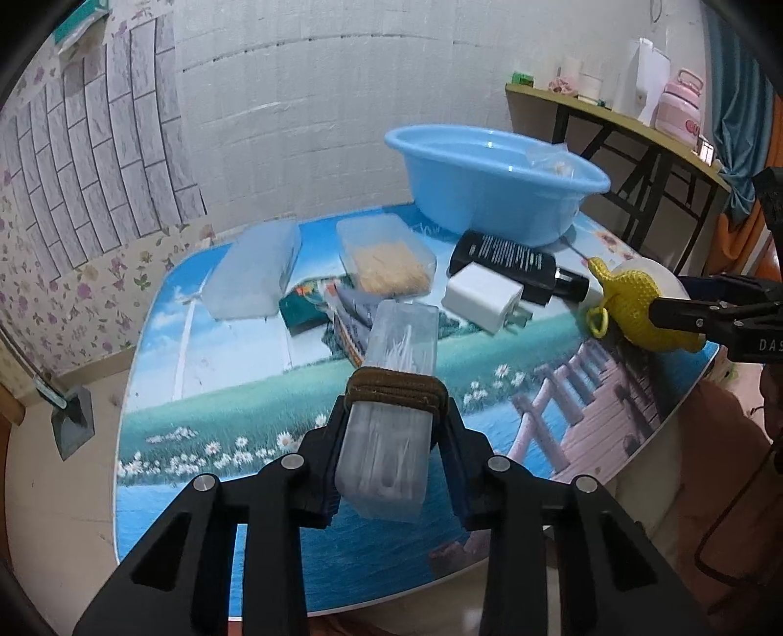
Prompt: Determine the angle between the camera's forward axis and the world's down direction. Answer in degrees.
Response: 46

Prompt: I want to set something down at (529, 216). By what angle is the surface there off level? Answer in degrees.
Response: 74

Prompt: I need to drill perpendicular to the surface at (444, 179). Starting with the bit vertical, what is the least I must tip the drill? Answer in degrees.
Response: 68

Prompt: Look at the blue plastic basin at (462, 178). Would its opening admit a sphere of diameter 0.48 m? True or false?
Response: False

